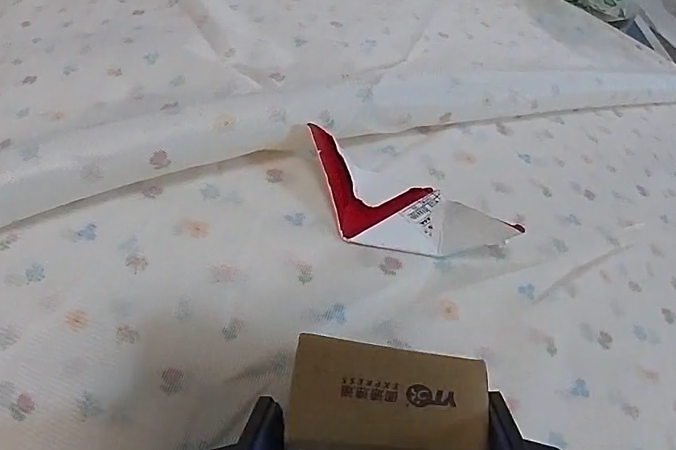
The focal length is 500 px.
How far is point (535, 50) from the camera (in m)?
0.320
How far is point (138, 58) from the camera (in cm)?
20.2
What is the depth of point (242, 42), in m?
0.227
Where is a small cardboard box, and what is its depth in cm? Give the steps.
Position in the image: (370, 411)
Edge pixels: (288, 399), (487, 425)
Span in pixels = √((487 - 288)² + (425 - 399)²) = 201 px
True span ≈ 4.5 cm
Distance from the camera = focal length × true span / span in pixels = 500 × 4.5 / 201 = 11.2 cm
